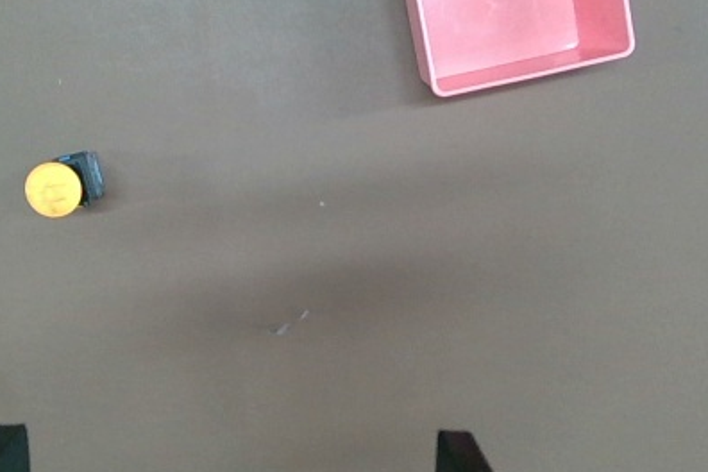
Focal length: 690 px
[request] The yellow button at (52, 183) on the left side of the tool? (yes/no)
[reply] yes
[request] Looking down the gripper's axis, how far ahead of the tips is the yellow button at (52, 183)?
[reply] 0.322 meters
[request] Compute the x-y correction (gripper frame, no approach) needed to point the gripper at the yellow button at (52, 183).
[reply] left: 0.147 meters, up: 0.032 meters
